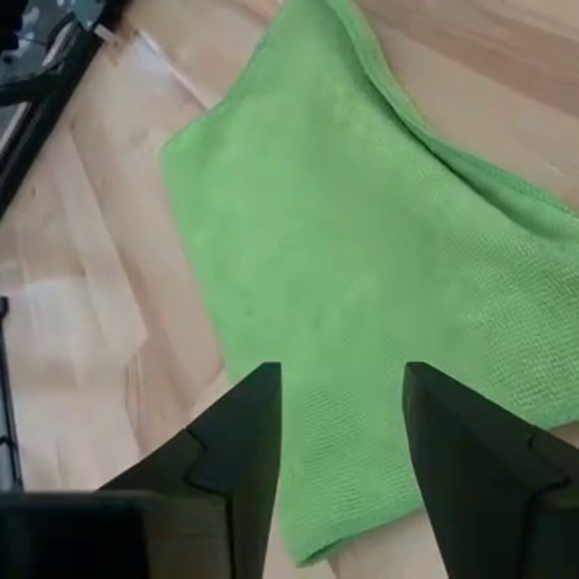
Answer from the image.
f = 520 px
L/R of the green towel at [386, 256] w.r.t. gripper	right
camera depth of the green towel	25.4cm
